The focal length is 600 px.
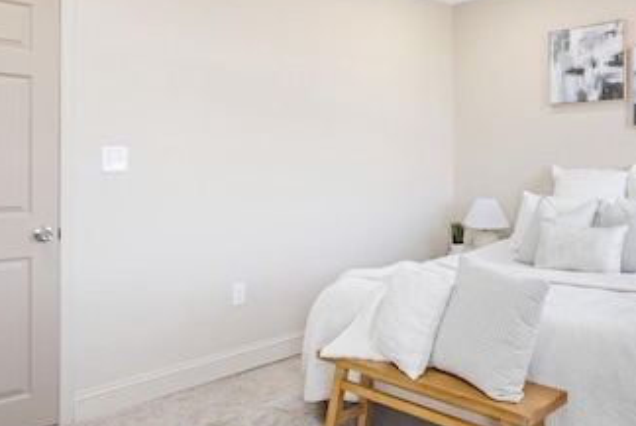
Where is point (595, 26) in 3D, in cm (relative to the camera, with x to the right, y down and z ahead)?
(191, -128, 389)

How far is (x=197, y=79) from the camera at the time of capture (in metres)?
3.33

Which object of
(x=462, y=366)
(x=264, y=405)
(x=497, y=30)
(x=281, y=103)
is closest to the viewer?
(x=462, y=366)

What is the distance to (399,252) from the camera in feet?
14.9

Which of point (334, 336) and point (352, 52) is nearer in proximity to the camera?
point (334, 336)

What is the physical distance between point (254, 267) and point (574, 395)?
6.99 ft

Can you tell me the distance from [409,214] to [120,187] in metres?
2.28

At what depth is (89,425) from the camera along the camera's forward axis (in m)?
2.95

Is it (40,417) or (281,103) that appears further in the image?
(281,103)

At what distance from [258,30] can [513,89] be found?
2.05m

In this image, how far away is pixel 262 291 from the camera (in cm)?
370

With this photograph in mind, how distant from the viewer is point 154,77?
3162 millimetres

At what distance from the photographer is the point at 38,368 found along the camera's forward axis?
2.87 m

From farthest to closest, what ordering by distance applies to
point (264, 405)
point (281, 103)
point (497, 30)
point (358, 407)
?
point (497, 30)
point (281, 103)
point (264, 405)
point (358, 407)

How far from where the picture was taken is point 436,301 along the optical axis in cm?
215

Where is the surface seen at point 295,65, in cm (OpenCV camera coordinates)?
(-14, -94, 377)

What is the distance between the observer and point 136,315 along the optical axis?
10.4ft

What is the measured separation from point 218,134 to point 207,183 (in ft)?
0.95

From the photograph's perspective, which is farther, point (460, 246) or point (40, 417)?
point (460, 246)

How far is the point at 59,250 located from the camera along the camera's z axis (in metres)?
2.90

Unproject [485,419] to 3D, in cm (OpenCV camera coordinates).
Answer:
(58, 71, 207)

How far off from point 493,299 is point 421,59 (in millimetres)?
3044

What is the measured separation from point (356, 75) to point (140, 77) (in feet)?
5.26
